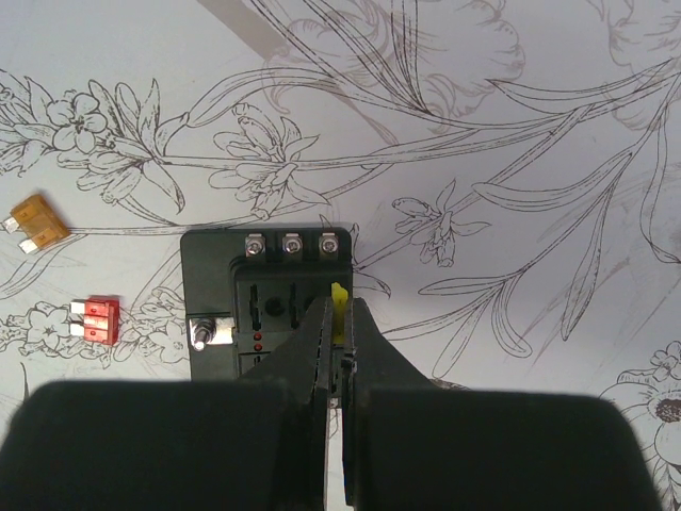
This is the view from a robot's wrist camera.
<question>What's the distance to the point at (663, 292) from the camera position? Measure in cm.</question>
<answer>Depth: 21.4 cm.</answer>
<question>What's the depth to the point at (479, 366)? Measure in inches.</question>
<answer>Close to 8.2 in.</answer>
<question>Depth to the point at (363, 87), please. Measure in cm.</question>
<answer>Approximately 17.1 cm.</answer>
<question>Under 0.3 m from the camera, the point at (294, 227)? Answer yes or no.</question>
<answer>yes</answer>
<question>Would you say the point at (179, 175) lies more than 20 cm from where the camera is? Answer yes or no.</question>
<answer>no</answer>
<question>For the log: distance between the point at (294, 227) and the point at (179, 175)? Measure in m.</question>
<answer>I'd say 0.051 m.</answer>
